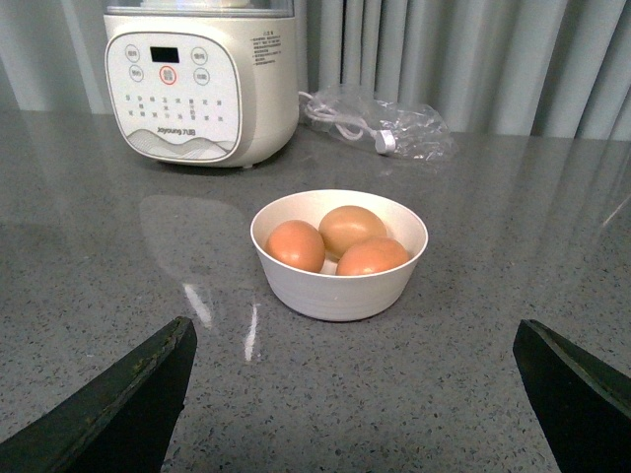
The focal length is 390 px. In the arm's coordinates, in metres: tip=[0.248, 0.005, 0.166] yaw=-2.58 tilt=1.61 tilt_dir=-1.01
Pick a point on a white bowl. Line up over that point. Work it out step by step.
White bowl: pixel (325, 296)
Spot straight below the gripper: below the image
Gap right in the image ≈ -0.004 m
Gap up in the image ≈ 0.108 m
Image right, in the arm's axes = (cos(yaw), sin(yaw)) = (cos(-2.58), sin(-2.58)) = (-0.846, -0.533)
Image up, in the arm's axes = (-sin(yaw), cos(yaw)) = (0.533, -0.846)
Move = gap right · image right + gap up · image up = -0.004 · (-0.846, -0.533) + 0.108 · (0.533, -0.846) = (0.061, -0.089) m
New position = tip + move = (0.248, 0.005) + (0.061, -0.089) = (0.309, -0.084) m
Distance to move = √(0.061² + (-0.089)²) = 0.108 m
Already lined up (within 0.02 m)? 0.108 ≥ 0.02, so no
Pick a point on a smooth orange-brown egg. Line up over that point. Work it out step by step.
Smooth orange-brown egg: pixel (347, 226)
Spot straight below the gripper: below the image
Gap right in the image ≈ 0.013 m
Gap up in the image ≈ 0.175 m
Image right, in the arm's axes = (cos(yaw), sin(yaw)) = (cos(-2.58), sin(-2.58)) = (-0.846, -0.533)
Image up, in the arm's axes = (-sin(yaw), cos(yaw)) = (0.533, -0.846)
Move = gap right · image right + gap up · image up = 0.013 · (-0.846, -0.533) + 0.175 · (0.533, -0.846) = (0.082, -0.155) m
New position = tip + move = (0.248, 0.005) + (0.082, -0.155) = (0.330, -0.150) m
Distance to move = √(0.082² + (-0.155)²) = 0.175 m
Already lined up (within 0.02 m)? 0.175 ≥ 0.02, so no
